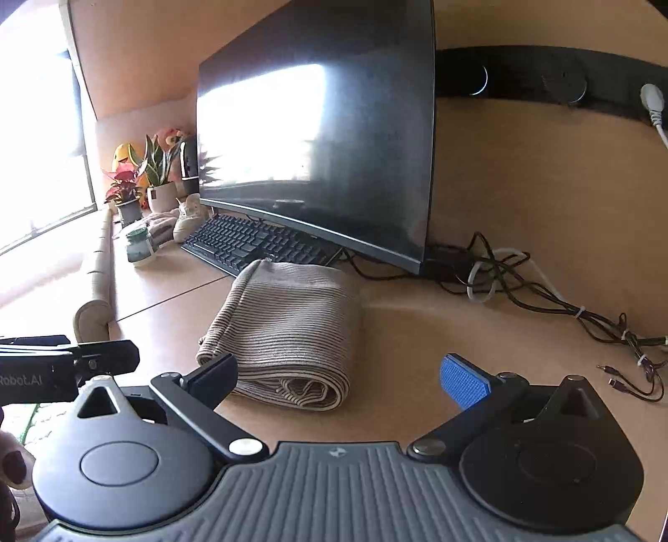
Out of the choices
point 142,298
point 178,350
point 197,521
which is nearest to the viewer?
point 197,521

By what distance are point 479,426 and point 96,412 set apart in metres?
0.105

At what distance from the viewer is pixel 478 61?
31.2 centimetres

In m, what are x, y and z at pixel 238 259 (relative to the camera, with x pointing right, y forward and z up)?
(-0.187, 0.526, 0.044)

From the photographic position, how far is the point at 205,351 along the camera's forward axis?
26.4 cm

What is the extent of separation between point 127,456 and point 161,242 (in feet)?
2.672

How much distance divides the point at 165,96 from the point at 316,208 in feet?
4.563

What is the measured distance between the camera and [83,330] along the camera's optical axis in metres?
0.374

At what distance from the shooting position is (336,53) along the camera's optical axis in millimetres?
304

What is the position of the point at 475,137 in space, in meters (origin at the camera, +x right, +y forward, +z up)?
(0.192, 0.387, 0.214)

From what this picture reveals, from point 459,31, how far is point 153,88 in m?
1.305

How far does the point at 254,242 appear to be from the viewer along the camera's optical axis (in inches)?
21.56

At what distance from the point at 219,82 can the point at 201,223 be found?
355mm

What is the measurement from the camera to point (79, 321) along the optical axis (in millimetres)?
368

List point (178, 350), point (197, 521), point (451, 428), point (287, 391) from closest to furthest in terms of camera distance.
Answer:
point (197, 521), point (451, 428), point (287, 391), point (178, 350)

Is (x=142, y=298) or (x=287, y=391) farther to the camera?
(x=142, y=298)

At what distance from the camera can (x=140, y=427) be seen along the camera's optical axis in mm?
54

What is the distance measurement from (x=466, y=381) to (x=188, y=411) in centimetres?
9.3

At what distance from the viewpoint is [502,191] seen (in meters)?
0.389

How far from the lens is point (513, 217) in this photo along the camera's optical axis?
389mm

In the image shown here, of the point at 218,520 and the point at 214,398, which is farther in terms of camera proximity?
the point at 214,398

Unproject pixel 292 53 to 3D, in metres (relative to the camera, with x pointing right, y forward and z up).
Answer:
(-0.074, 0.355, 0.335)

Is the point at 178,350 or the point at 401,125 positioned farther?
the point at 178,350
